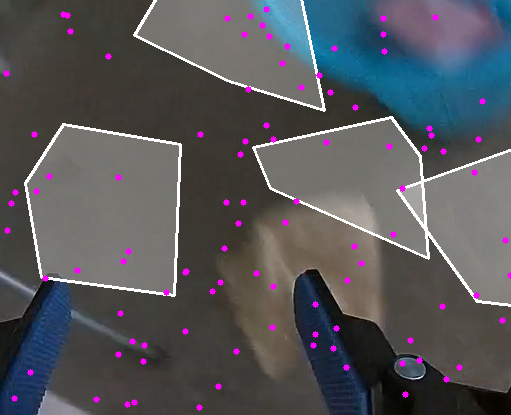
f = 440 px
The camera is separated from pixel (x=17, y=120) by eight hundred sixty millimetres.
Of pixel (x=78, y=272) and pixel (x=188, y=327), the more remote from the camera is pixel (x=78, y=272).
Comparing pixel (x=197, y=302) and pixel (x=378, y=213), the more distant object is pixel (x=197, y=302).
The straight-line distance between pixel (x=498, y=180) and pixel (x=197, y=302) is three hundred eighty-two millimetres.
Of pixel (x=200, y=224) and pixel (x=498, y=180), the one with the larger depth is pixel (x=200, y=224).
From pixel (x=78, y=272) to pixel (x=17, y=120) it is four hundred twenty-seven millimetres.
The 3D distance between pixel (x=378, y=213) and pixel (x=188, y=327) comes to two hundred seventy-six millimetres.
